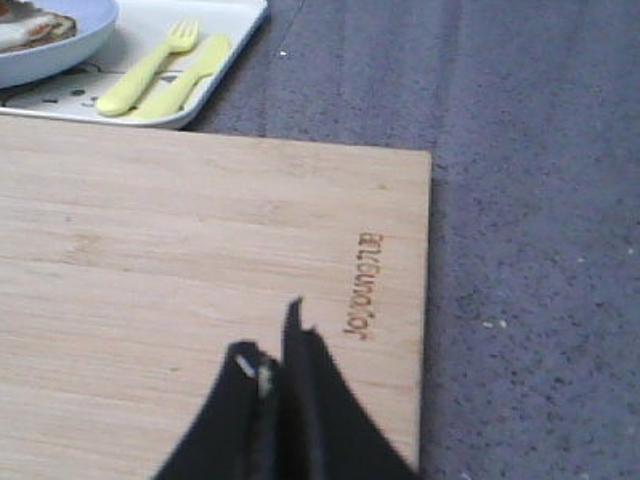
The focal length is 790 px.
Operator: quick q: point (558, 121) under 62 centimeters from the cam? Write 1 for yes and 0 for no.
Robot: 1
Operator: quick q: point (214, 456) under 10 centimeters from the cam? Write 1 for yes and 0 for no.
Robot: 1
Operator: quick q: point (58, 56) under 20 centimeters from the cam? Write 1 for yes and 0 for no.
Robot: 0
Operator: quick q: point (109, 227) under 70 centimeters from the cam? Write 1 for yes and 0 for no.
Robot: 1
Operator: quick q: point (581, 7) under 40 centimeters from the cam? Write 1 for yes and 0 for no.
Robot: 0
